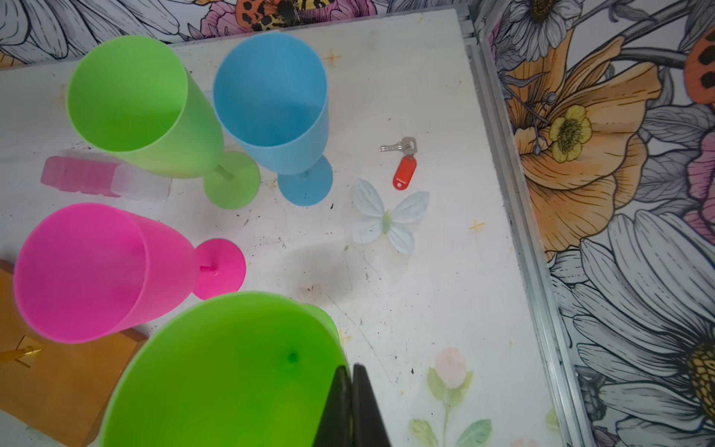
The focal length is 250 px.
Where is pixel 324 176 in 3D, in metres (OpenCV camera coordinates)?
(-0.036, -0.072, 0.341)

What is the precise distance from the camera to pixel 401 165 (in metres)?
0.35

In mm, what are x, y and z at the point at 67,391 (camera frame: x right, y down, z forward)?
(-320, 166, 282)

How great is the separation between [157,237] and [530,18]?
519 millimetres

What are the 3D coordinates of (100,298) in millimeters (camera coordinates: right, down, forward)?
(-192, 46, 192)

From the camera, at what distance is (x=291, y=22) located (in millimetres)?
386

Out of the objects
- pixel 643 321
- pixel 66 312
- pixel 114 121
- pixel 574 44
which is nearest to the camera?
pixel 66 312

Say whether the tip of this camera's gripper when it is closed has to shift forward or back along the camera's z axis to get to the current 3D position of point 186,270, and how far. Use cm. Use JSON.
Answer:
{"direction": "forward", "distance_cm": 10.6}

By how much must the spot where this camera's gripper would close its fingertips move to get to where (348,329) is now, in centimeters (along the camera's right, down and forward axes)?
(-0.4, 6.3, 22.4)

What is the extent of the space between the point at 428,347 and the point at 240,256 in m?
0.27

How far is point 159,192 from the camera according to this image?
0.33 metres

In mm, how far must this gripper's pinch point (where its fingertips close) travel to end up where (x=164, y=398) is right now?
72

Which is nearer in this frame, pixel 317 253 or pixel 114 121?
pixel 114 121

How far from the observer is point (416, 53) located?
370 millimetres

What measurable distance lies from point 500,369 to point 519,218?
0.652 feet

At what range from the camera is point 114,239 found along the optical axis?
0.652 feet

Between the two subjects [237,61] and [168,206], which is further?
[168,206]

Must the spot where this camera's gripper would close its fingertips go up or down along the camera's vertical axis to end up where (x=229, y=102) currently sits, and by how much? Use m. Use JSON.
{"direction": "up", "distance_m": 0.143}

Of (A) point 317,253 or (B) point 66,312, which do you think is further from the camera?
(A) point 317,253

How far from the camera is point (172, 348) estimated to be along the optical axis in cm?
9.4

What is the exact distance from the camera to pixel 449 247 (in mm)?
337

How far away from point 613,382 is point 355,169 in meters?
0.42

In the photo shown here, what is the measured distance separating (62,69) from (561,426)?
809 millimetres

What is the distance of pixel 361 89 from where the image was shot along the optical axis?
36.0 cm

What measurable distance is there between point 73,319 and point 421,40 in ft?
1.58

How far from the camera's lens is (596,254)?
31.8cm

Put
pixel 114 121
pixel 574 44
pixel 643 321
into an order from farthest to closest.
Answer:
pixel 574 44 > pixel 643 321 > pixel 114 121
